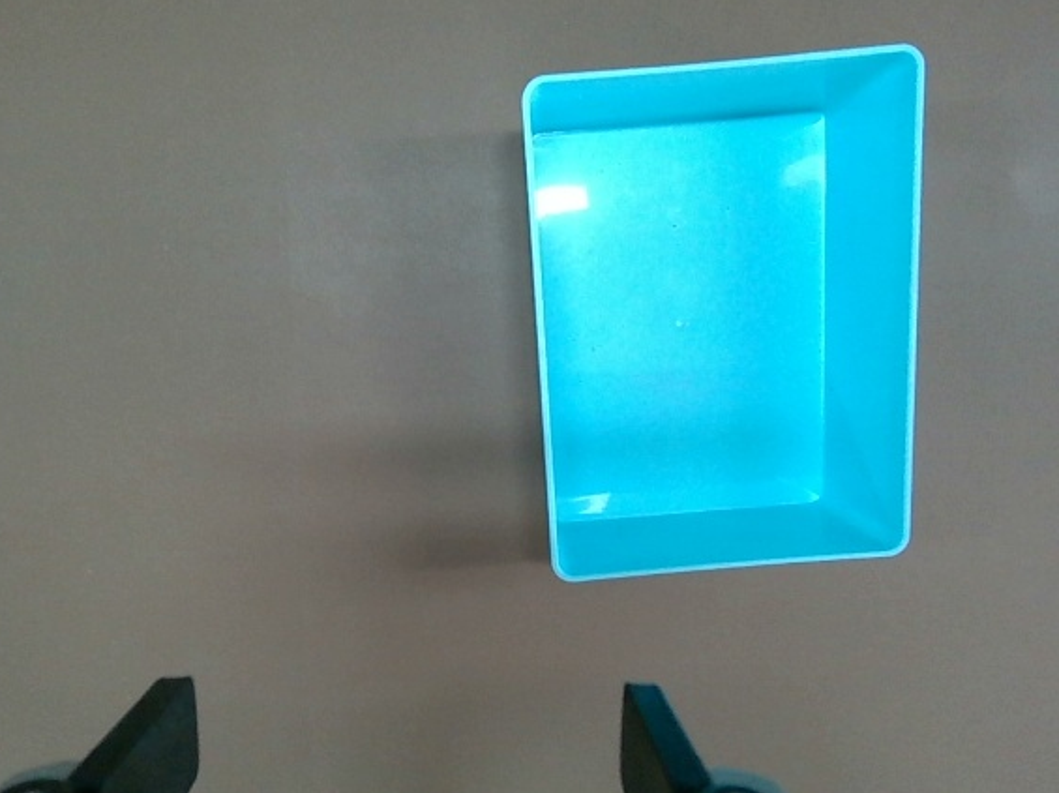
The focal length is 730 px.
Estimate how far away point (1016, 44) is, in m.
0.52
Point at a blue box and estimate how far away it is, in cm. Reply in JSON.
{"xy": [728, 209], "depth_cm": 53.6}
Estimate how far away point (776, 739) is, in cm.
61.0
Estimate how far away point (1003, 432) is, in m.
0.56
